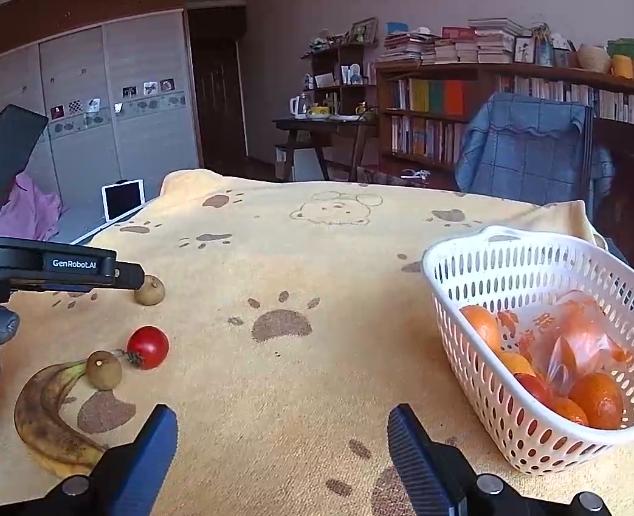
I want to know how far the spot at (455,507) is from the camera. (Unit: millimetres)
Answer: around 63 mm
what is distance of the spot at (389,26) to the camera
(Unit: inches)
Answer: around 75.2 in
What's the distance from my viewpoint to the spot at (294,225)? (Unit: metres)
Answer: around 0.438 m
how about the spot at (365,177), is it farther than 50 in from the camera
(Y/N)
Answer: Y
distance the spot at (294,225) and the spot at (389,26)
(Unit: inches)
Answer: around 81.2 in
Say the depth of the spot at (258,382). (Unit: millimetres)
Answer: around 219 mm
